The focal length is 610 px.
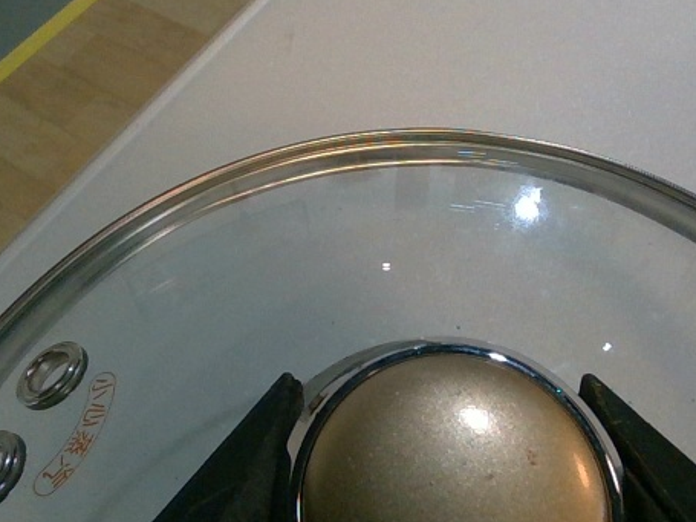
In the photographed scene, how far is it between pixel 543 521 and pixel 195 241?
0.455ft

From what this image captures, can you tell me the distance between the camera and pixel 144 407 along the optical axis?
0.562 feet

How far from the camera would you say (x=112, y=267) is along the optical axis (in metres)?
0.178

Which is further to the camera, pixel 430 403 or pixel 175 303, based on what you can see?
pixel 175 303

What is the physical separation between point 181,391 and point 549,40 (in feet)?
0.840

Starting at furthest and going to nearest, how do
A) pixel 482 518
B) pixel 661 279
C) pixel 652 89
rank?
pixel 652 89, pixel 661 279, pixel 482 518

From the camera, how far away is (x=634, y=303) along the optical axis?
0.561ft

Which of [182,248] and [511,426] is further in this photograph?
[182,248]

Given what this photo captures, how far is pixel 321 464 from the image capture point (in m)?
0.078

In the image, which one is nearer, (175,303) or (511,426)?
(511,426)

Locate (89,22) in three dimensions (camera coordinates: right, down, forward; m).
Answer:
(-0.623, -0.576, 1.501)

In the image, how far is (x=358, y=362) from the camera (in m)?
0.088

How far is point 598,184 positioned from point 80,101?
1.404m

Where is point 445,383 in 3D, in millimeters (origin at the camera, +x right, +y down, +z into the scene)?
(14, 17, 84)

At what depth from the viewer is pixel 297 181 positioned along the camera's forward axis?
0.191 m

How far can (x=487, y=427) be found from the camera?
0.263ft

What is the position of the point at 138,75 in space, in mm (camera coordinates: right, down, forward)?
(-469, -416, 1393)

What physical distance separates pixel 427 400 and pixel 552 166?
122mm

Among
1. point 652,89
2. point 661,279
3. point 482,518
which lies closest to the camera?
point 482,518

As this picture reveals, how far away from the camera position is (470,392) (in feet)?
0.272

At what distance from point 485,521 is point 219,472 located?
0.108 ft

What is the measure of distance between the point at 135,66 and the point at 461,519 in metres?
1.502

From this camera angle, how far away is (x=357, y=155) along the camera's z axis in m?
0.190
